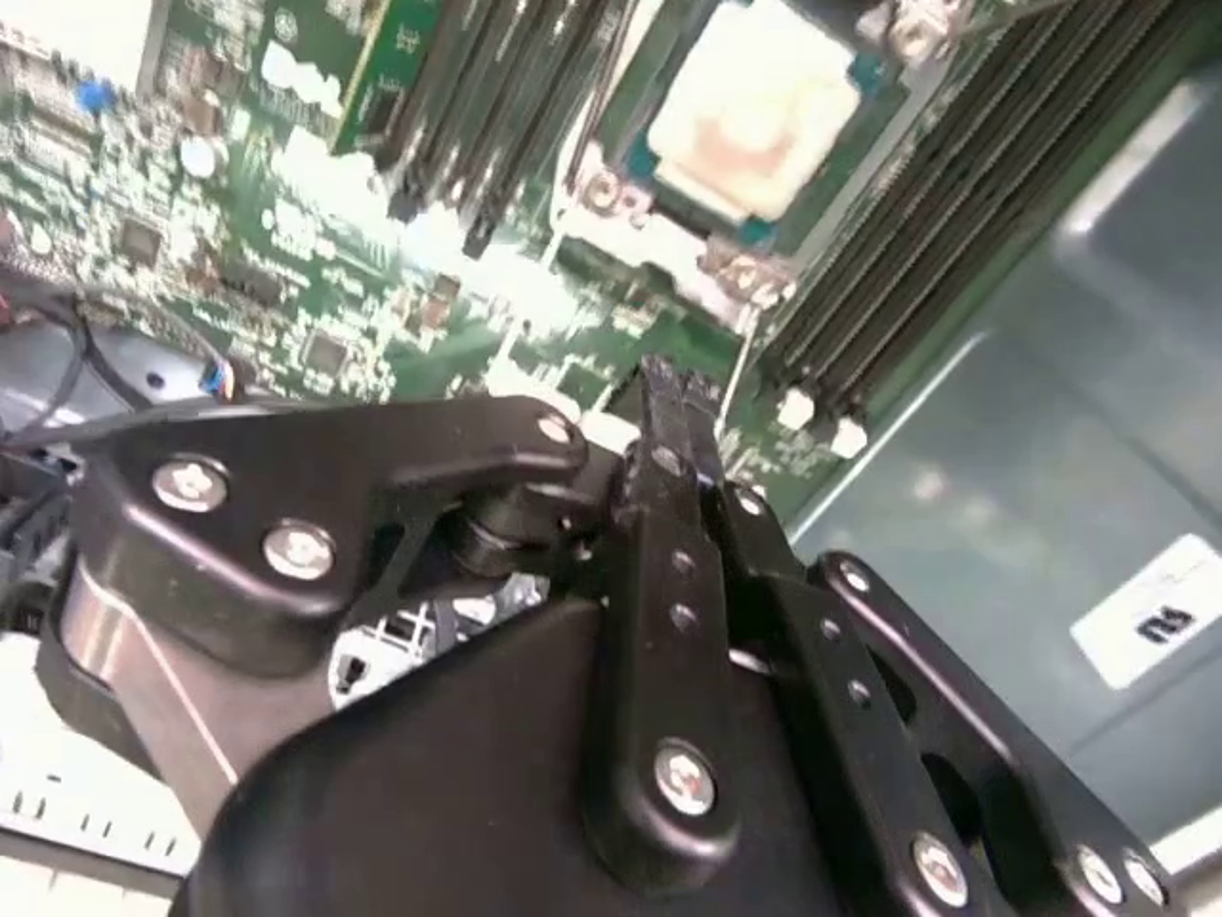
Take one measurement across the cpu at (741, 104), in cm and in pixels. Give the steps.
Physical size ≈ 4.3 cm
Endpoints: (682, 68), (825, 156)
Size in the image = √((825 - 682)² + (156 - 68)²) = 168 px
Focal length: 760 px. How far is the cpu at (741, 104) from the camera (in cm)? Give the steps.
Depth = focal length · physical size / size in the image = 760 · 4.3 / 168 = 19.5 cm
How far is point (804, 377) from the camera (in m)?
0.230
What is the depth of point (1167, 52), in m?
0.187
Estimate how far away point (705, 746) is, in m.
0.067
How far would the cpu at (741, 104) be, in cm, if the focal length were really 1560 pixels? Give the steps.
Depth = focal length · physical size / size in the image = 1560 · 4.3 / 168 = 39.9 cm
